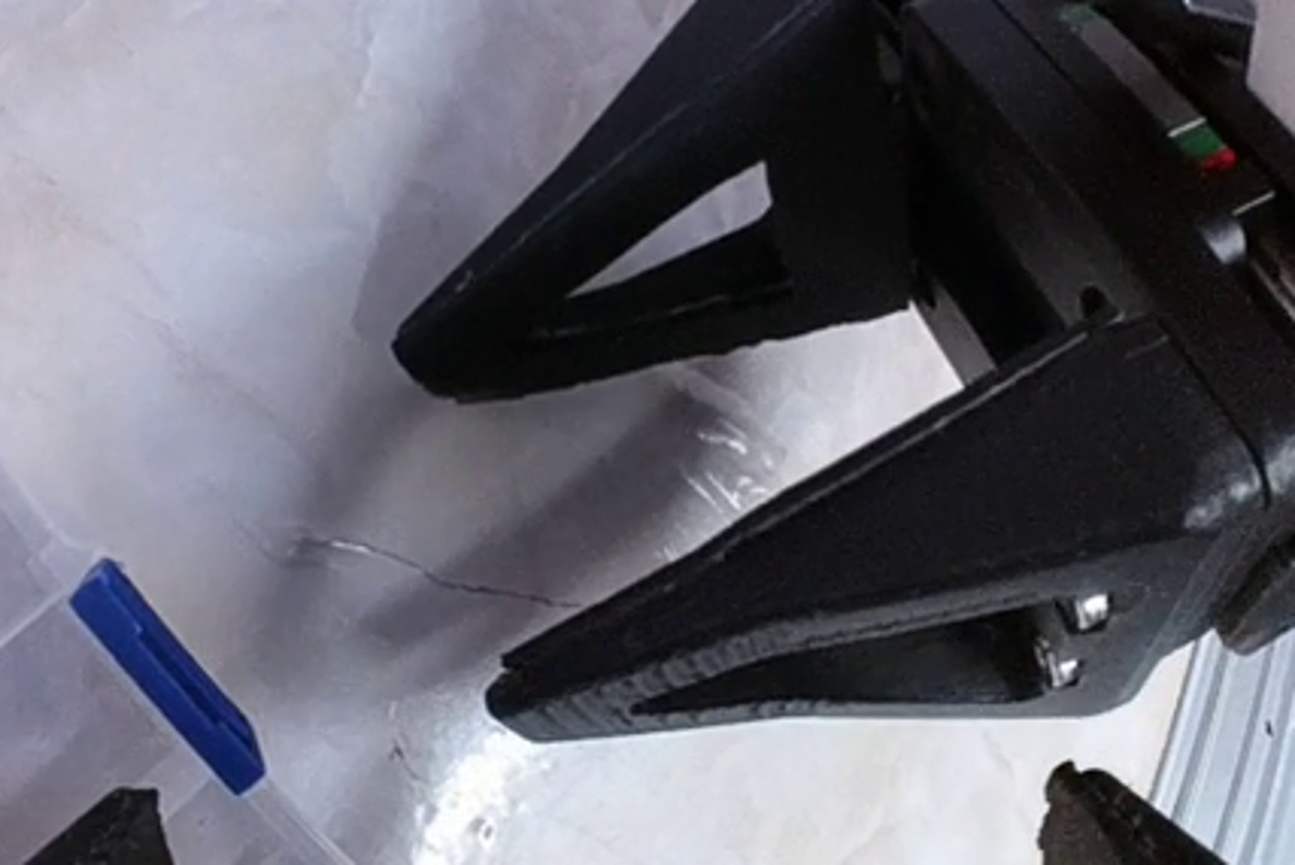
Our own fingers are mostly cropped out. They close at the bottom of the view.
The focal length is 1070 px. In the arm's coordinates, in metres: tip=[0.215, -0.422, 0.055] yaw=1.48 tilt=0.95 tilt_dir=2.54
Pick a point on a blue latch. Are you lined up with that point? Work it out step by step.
Blue latch: at (110, 605)
Where the gripper would land if it went straight down: (402, 803)
Error right in the image ≈ -0.043 m
Error up in the image ≈ 0.023 m
Image right, in the arm's axes = (cos(yaw), sin(yaw)) = (cos(1.48), sin(1.48)) = (0.091, 0.996)
Image up, in the arm's axes = (-sin(yaw), cos(yaw)) = (-0.996, 0.091)
Move = error right × image right + error up × image up = -0.043 × (0.091, 0.996) + 0.023 × (-0.996, 0.091) = (-0.027, -0.041) m
Goal = tip + move = (0.215, -0.422) + (-0.027, -0.041) = (0.188, -0.463) m
Length of the move = √((-0.027)² + (-0.041)²) = 0.049 m
Lined up (within 0.02 m)? 0.049 ≥ 0.02, so no
